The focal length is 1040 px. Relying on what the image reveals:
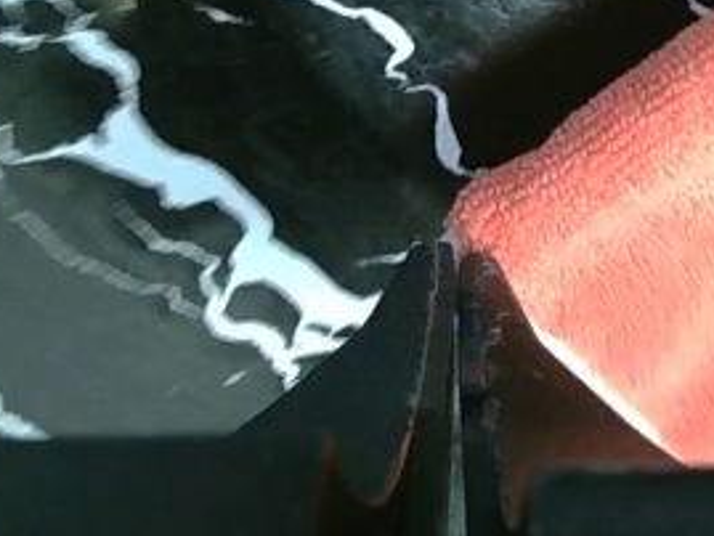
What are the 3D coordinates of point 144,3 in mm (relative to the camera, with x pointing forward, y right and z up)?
(146, -30, 37)

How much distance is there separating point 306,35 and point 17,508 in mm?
122

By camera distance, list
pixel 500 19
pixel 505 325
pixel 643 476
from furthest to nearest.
pixel 500 19 > pixel 505 325 > pixel 643 476

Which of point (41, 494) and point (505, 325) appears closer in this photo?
point (41, 494)

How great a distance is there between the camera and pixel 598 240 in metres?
0.154

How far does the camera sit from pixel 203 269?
0.170 m

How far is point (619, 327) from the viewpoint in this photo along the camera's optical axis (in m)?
0.167

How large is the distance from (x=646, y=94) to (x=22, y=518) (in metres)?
0.118

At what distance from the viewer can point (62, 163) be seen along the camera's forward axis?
0.158 metres

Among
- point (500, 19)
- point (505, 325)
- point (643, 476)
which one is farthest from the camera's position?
point (500, 19)

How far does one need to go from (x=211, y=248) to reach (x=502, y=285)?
59mm

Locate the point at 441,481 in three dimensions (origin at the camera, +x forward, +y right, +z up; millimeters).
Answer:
(87, 7, -17)

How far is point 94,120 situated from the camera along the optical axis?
155mm

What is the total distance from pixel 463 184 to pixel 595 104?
1.21 inches

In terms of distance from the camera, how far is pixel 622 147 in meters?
0.139

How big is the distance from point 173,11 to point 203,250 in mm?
40

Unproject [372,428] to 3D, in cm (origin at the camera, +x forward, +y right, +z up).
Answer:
(8.5, 0.1, -1.3)

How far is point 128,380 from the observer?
180 mm

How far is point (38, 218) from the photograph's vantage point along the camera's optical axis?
163 millimetres

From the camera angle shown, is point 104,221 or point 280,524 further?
point 104,221

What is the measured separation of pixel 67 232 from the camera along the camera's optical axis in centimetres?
16.4

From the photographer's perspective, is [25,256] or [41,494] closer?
[41,494]

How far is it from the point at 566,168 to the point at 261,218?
0.167 feet
